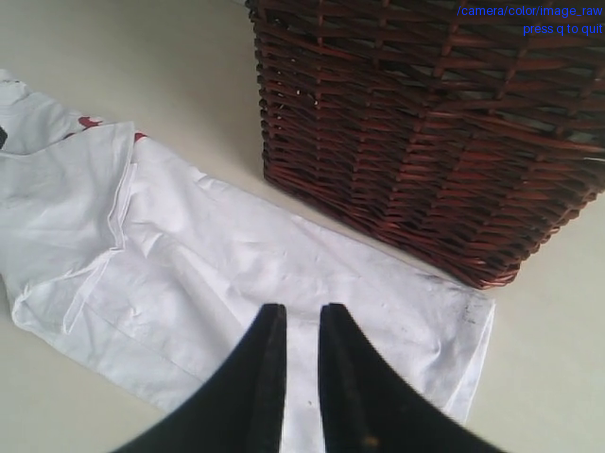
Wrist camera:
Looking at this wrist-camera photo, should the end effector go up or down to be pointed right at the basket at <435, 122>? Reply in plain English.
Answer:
Aiming the end effector at the basket at <435, 122> requires, in the camera image, a move up.
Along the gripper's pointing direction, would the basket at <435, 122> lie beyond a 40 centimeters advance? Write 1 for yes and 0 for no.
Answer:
0
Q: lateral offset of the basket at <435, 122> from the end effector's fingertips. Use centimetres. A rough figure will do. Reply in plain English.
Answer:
Measured left/right from the fingertips, the basket at <435, 122> sits 9 centimeters to the right.
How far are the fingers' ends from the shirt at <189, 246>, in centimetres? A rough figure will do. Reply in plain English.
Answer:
The shirt at <189, 246> lies roughly 37 centimeters from the fingertips.
